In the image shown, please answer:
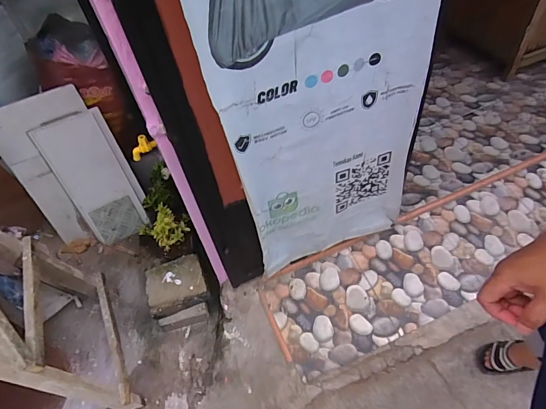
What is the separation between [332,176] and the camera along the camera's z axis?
1138 mm

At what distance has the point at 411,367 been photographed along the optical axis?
1.280 meters

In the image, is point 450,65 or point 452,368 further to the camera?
point 450,65

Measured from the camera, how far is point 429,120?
192.1 centimetres

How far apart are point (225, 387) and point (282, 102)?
1.049 m

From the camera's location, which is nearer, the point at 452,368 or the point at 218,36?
the point at 218,36

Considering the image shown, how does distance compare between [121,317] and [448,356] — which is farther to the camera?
[121,317]

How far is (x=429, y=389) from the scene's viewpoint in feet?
4.038

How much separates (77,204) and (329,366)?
134.3cm

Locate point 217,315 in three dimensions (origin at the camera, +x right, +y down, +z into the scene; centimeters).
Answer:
(-23.3, 47.1, 151.7)

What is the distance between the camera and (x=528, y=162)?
1.674 m

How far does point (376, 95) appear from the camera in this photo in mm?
968

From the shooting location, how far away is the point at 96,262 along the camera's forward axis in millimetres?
1743

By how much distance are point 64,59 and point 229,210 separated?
1.028 meters

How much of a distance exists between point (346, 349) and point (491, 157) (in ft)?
3.767

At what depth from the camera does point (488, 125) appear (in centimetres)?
184.5

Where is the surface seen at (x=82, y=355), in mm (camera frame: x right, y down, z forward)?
(-788, 623, 1480)

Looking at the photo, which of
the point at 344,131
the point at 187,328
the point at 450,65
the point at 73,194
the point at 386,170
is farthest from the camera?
the point at 450,65

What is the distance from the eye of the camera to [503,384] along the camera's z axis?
119.5cm

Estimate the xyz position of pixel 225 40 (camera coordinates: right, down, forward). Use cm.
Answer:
(-9.5, -33.0, 72.3)

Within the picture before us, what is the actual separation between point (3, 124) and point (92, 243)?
2.099 ft

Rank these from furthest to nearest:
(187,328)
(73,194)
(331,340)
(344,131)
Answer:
(73,194), (187,328), (331,340), (344,131)

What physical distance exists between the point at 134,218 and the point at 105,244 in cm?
19.2
